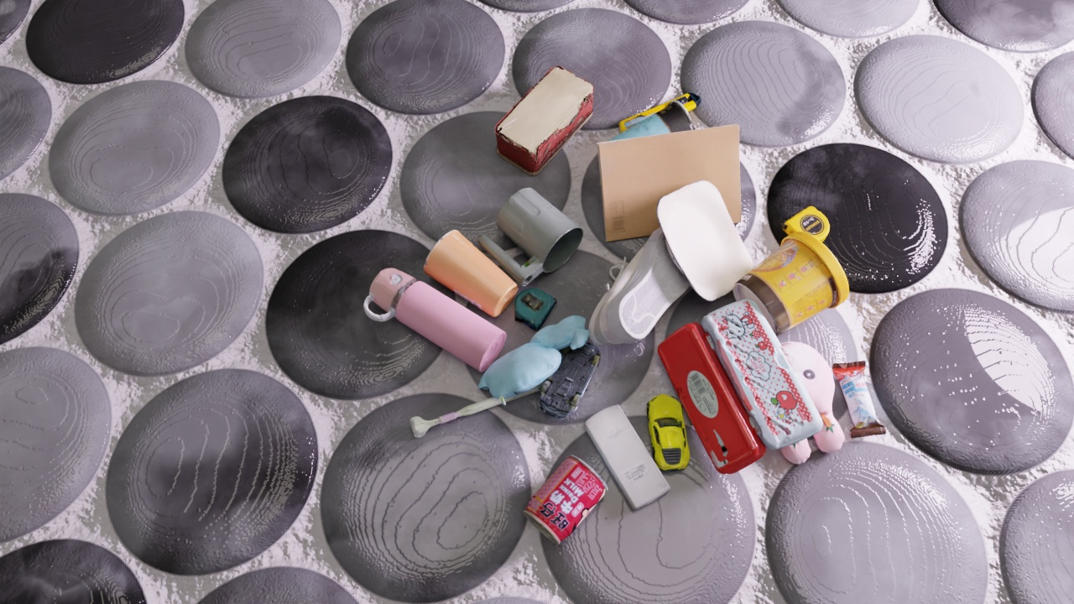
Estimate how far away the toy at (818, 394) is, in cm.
103.0
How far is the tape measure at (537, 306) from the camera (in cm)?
110.5
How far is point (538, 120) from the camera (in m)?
1.179
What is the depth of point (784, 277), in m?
1.011
